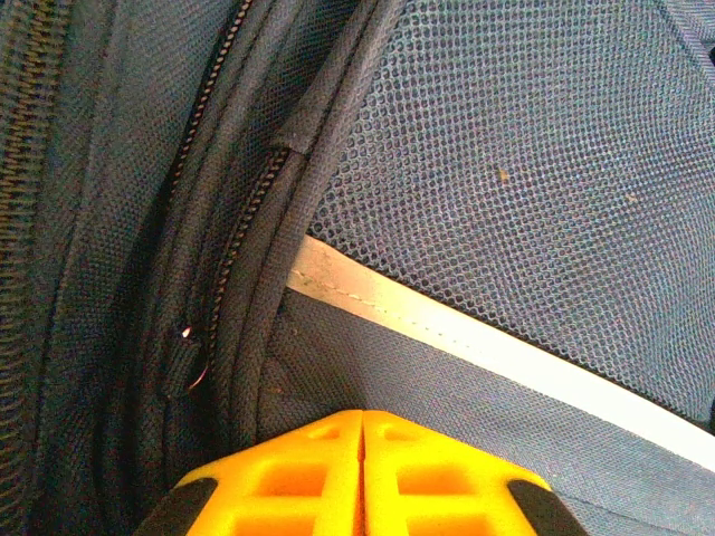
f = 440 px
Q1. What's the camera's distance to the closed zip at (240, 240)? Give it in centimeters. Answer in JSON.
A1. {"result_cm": 8.2}

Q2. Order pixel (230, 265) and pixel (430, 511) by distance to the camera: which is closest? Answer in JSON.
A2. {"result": "pixel (430, 511)"}

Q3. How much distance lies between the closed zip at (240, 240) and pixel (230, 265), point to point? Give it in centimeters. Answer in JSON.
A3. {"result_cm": 0.5}

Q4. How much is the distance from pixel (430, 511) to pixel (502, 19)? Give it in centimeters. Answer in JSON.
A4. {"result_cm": 9.4}

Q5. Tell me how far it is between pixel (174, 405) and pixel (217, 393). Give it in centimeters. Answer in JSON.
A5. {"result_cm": 0.8}

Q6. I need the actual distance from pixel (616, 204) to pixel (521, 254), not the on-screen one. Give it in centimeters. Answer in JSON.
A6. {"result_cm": 3.6}

